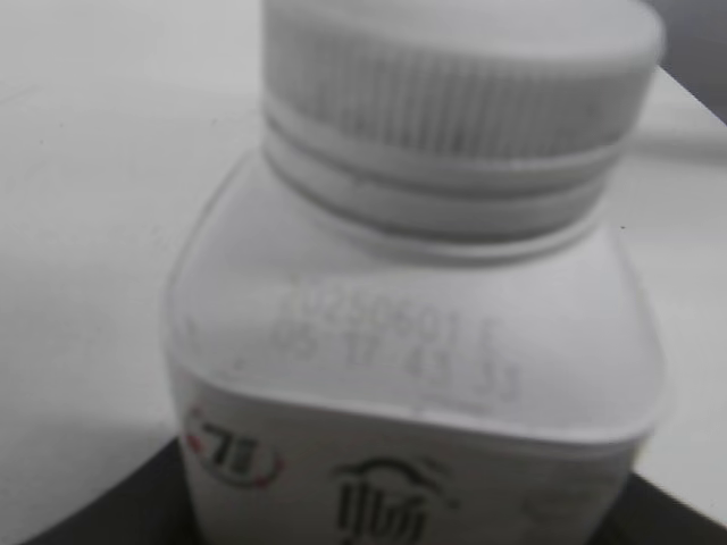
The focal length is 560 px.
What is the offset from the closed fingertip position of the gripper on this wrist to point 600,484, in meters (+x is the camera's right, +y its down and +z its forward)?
(0.030, -0.003, -0.042)

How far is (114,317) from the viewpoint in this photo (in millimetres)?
178

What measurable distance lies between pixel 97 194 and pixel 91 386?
10.4cm

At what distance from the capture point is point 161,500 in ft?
0.25

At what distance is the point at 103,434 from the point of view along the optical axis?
0.14m

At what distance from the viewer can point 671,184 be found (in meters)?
0.29

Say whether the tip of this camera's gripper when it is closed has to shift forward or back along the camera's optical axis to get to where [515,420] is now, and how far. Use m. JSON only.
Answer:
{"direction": "back", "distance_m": 0.022}

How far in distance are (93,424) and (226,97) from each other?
229 millimetres

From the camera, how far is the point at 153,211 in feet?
0.74

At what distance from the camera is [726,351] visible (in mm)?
192

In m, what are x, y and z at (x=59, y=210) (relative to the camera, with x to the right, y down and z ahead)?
(-0.119, -0.017, 0.221)

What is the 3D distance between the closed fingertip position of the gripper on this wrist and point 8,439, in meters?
0.09

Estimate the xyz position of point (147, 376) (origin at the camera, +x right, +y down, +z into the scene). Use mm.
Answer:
(-62, 35, 161)

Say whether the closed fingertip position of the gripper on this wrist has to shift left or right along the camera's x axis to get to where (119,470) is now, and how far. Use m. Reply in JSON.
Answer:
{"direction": "left", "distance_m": 0.062}

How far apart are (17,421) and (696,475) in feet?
0.59

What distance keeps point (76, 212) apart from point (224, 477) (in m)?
0.17

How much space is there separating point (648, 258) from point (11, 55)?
37.4cm

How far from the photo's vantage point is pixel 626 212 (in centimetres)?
26.1

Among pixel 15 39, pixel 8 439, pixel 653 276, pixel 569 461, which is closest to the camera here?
pixel 569 461

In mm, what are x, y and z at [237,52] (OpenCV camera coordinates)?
(-88, -141, 393)

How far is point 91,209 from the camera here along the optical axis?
0.22 meters

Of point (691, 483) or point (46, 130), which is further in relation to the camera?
point (46, 130)

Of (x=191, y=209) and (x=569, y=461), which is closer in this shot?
(x=569, y=461)

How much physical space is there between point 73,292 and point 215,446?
12.2 centimetres

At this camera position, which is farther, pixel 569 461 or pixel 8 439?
pixel 8 439

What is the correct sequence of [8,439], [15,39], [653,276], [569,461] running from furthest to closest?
[15,39] → [653,276] → [8,439] → [569,461]

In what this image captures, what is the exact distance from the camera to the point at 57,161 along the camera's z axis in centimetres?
25.1
